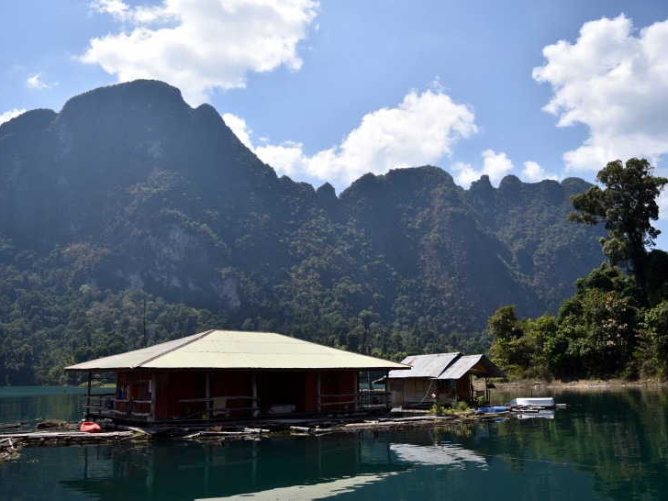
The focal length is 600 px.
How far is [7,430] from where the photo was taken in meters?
25.1

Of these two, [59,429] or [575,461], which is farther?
[59,429]

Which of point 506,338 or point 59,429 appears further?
point 506,338

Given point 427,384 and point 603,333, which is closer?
point 427,384

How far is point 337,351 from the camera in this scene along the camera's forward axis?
97.8 ft

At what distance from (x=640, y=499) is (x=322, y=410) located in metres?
16.3

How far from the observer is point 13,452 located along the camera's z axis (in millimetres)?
19614

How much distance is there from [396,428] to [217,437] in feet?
25.9

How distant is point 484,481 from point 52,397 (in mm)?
63371

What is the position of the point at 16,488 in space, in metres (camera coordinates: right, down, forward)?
(-7.63, 5.74, 14.63)

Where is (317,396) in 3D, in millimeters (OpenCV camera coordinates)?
(-713, 6523, 26843)

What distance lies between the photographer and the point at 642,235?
194 ft

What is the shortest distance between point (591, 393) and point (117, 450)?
3943 centimetres

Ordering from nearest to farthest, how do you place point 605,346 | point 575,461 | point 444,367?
point 575,461, point 444,367, point 605,346

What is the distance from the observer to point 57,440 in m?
21.7

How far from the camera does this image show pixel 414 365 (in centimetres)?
3695

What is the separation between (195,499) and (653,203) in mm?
56759

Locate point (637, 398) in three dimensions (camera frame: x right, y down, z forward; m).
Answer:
(19.44, 9.50, 38.27)

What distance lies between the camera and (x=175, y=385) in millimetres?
24109

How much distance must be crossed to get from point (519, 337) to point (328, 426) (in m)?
54.4

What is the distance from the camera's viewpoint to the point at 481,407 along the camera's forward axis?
1274 inches

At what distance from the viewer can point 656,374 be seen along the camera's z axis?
52.5 meters

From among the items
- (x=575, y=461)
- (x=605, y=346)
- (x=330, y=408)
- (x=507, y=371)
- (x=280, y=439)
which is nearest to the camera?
(x=575, y=461)
